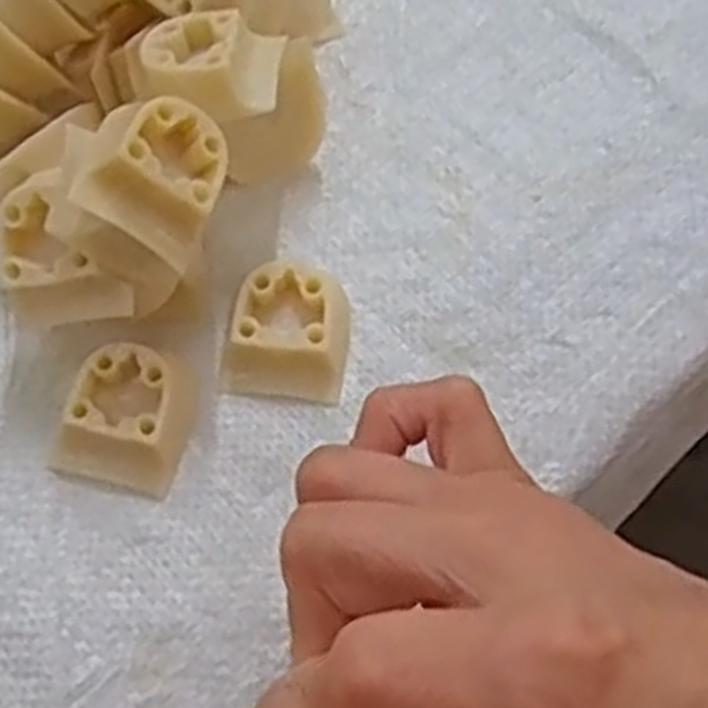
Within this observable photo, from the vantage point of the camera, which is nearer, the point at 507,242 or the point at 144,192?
the point at 144,192

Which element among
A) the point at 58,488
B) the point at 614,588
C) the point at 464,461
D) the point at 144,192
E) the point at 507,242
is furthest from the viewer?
the point at 507,242

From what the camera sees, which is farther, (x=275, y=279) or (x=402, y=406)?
(x=275, y=279)

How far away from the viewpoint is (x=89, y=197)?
0.284 meters

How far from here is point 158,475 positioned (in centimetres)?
32.2

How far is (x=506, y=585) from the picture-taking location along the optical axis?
7.64 inches

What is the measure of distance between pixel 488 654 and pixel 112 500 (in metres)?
0.172

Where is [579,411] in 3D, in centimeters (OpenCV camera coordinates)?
(6.9, 1.8, 33.5)

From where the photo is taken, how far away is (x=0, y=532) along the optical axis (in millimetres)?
315

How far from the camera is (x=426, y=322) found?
1.136ft

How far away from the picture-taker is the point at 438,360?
34.1 centimetres

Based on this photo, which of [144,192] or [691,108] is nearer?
[144,192]

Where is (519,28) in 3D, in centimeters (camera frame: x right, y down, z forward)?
(6.0, -11.8, 39.1)

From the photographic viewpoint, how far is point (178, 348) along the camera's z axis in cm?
34.3

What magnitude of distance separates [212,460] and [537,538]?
147 millimetres

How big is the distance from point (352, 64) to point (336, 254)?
7.7 centimetres

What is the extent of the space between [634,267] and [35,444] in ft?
0.657

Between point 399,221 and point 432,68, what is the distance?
2.52 inches

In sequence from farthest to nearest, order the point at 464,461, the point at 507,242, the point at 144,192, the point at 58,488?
the point at 507,242 → the point at 58,488 → the point at 144,192 → the point at 464,461

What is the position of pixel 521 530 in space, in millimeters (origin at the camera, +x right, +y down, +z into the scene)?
(31, 33, 203)

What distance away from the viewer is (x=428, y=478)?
223 mm

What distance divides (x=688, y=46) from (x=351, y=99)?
121mm

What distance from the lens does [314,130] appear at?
0.358 meters
